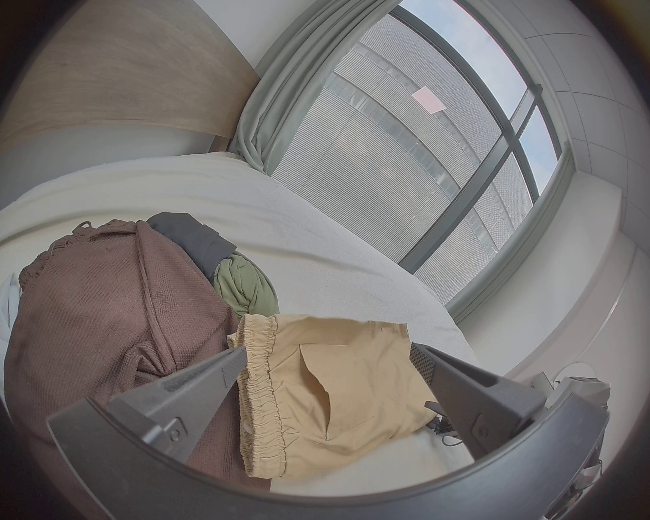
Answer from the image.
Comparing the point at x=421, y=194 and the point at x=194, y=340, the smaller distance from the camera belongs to the point at x=194, y=340.
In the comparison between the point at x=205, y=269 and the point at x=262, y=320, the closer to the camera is the point at x=262, y=320.
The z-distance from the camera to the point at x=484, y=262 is 141.8 cm.
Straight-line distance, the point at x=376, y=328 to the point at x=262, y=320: 29.2 cm.
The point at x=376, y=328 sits 36.6 cm from the camera.
